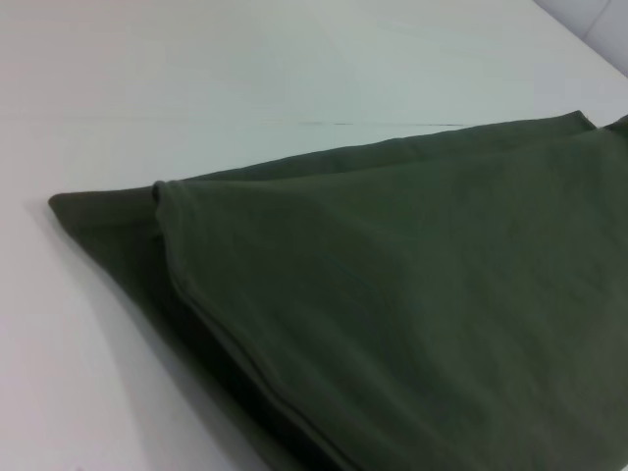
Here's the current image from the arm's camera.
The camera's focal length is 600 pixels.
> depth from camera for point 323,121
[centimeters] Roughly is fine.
40cm
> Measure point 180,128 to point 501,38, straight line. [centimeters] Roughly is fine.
49cm
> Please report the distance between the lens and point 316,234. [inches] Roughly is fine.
12in
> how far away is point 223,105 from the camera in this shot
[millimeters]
364mm
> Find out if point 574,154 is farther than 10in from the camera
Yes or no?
yes
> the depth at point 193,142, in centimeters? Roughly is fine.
33cm
